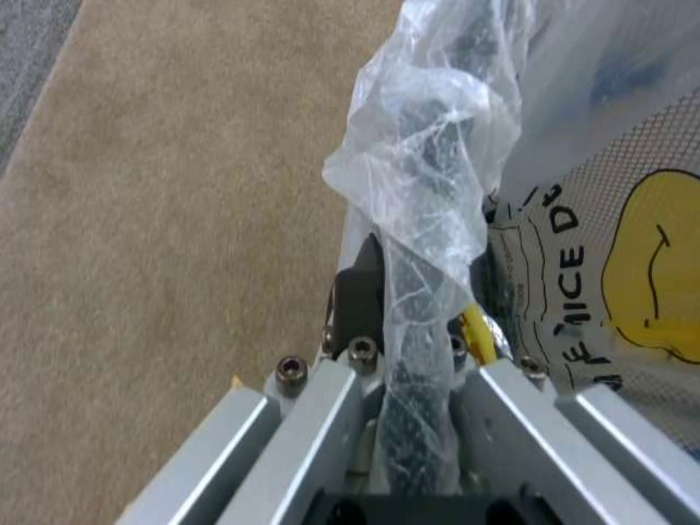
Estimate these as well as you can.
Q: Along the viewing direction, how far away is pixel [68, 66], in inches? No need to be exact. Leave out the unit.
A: 19
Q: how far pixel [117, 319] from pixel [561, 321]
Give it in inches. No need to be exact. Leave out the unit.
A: 17
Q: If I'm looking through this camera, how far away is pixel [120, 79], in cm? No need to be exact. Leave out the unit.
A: 49
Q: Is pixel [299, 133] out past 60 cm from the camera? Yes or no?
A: no
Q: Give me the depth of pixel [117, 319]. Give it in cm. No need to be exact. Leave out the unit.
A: 39
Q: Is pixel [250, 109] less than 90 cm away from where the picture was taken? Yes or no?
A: yes
